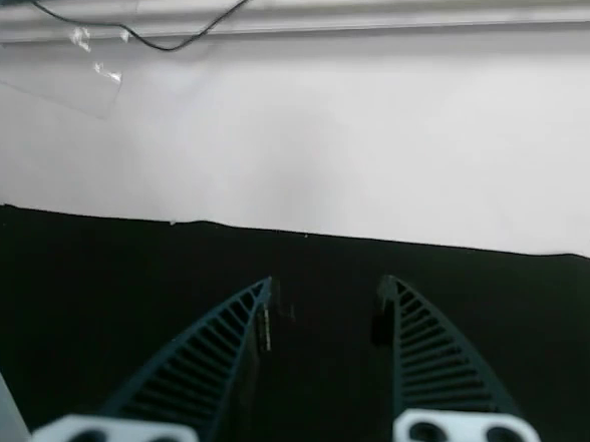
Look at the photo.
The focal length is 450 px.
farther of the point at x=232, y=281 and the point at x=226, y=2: the point at x=232, y=281
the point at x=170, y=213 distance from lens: 64 cm
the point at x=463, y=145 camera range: 44 cm
